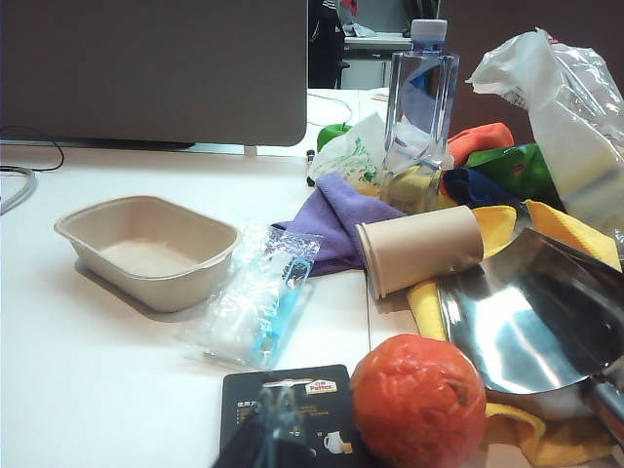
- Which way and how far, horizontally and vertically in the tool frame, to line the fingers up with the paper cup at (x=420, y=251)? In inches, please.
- 3.3 in right and 3.5 in down
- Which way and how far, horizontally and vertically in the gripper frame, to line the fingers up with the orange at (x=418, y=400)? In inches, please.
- 2.3 in right and 3.4 in down
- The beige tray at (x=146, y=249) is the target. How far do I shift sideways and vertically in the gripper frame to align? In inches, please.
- 7.5 in left and 5.4 in down
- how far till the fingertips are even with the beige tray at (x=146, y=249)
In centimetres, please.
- 32.8 cm
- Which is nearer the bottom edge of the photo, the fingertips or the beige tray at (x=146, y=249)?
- the fingertips
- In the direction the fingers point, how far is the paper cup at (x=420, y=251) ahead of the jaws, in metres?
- 0.246 m
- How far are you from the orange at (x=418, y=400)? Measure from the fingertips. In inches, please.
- 5.3 in
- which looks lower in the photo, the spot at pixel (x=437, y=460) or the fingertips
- the spot at pixel (x=437, y=460)
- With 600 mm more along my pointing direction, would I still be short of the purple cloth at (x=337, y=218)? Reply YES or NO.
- NO
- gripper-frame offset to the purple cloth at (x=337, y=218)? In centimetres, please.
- 1.5 cm right, 10.5 cm down and 34.5 cm forward
